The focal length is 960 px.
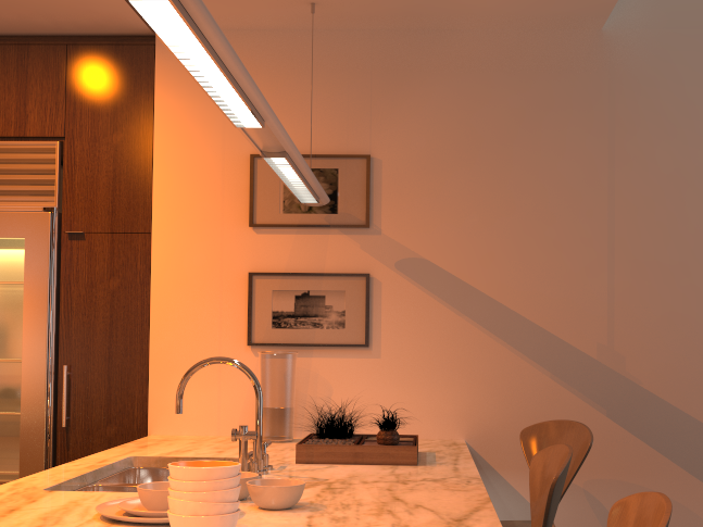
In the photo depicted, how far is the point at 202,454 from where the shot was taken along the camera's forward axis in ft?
10.7

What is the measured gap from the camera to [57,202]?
409 cm

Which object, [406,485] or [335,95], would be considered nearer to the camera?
[406,485]

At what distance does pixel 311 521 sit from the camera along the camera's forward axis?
2.06 meters

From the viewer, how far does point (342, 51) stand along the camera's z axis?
4.02 m

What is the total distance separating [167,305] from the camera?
398 centimetres

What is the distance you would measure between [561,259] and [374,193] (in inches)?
31.7

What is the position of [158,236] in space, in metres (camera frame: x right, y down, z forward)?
(-0.79, -0.11, 4.01)

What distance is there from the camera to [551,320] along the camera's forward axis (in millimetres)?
3863

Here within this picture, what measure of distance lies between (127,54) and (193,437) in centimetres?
162

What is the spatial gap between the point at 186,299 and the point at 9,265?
773 millimetres

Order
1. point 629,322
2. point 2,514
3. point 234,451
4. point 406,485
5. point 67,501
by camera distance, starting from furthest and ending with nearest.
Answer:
point 629,322
point 234,451
point 406,485
point 67,501
point 2,514

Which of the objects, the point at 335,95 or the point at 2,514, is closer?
the point at 2,514

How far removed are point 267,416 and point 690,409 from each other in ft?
5.52

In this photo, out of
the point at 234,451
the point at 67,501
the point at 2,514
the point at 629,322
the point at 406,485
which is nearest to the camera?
the point at 2,514

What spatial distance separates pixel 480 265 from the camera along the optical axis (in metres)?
3.90

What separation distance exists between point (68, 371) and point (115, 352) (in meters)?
0.21

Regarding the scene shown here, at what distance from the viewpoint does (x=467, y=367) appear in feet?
12.7

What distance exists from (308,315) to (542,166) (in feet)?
3.71

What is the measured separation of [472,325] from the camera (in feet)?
12.7

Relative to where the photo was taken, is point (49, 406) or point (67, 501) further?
point (49, 406)

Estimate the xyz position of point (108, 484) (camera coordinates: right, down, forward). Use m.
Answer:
(-0.72, 0.65, 2.83)

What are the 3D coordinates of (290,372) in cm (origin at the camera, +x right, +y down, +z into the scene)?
(-23, 42, 371)
